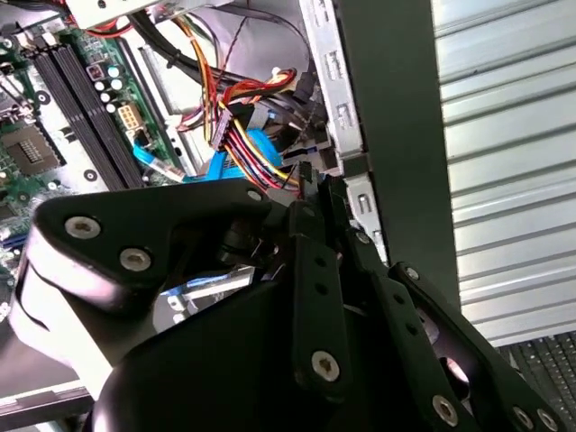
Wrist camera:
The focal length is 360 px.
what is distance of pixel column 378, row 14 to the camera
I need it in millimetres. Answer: Estimated at 139 millimetres.
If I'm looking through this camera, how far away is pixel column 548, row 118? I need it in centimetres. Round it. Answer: Pixel column 548, row 118 sits about 34 centimetres away.
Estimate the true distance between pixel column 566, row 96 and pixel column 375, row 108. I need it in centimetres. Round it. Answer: Estimated: 29 centimetres.
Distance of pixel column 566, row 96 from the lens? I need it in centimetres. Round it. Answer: Estimated at 33 centimetres.
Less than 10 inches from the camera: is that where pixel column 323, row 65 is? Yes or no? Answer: Yes
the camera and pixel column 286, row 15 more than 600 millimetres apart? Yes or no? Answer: No
